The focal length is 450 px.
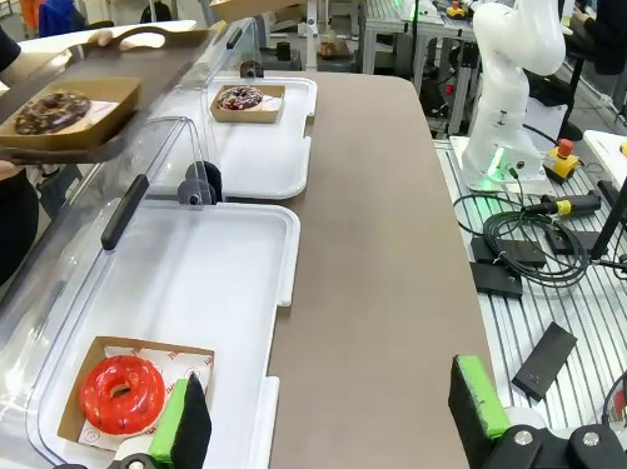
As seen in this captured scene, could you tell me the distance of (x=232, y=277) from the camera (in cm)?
57.5

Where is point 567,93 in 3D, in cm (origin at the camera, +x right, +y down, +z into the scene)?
(139.2, -77.1, 213.6)

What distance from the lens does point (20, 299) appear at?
1.102ft

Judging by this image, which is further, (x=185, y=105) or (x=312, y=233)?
(x=312, y=233)

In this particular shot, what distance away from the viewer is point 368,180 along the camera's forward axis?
757 mm

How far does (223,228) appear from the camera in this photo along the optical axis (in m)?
0.642

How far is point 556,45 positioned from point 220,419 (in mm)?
863

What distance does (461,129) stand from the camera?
2.662 metres

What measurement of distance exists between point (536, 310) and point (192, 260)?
1.943ft

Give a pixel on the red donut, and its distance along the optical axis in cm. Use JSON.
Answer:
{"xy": [122, 394], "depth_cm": 41.2}

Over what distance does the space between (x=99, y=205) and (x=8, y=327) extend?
15.2 cm

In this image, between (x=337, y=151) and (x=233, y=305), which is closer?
(x=233, y=305)

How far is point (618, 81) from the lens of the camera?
10.404ft

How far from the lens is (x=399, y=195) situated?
2.393 ft

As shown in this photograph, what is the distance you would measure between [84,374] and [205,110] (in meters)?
0.387

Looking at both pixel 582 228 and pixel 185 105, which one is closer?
pixel 185 105

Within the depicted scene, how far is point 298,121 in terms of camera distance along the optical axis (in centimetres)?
88.1

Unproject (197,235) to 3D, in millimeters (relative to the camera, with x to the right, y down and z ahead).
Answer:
(-165, 1, 631)
